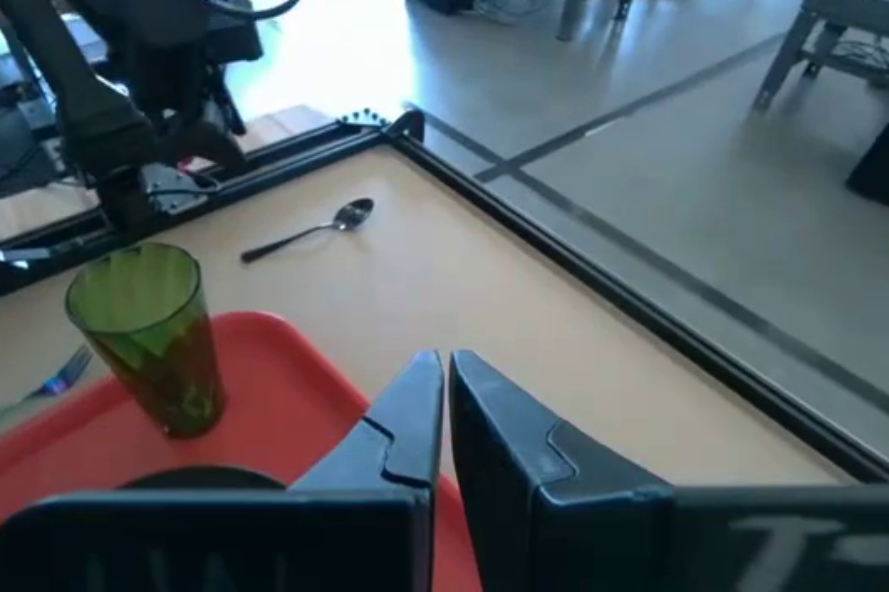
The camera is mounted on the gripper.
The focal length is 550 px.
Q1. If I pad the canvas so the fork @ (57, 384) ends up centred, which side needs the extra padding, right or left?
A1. left

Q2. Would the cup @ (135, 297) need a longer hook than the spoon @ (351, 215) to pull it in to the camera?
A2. no

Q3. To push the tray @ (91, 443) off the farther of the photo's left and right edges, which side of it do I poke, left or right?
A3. left

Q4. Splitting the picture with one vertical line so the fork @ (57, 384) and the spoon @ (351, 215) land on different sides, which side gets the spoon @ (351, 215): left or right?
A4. right

